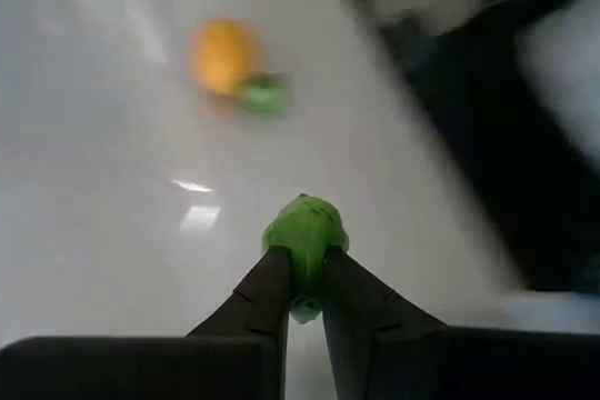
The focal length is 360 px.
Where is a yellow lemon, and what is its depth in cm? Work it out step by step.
Position in the image: (226, 51)
Edge pixels: (208, 88), (240, 24)
Apparent span = √((240 - 208)² + (88 - 24)²) = 72 px
True span ≈ 6.2 cm
Distance = focal length × true span / apparent span = 360 × 6.2 / 72 = 31.0 cm
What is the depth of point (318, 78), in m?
0.362
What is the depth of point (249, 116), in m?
0.341
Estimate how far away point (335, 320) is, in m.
0.084
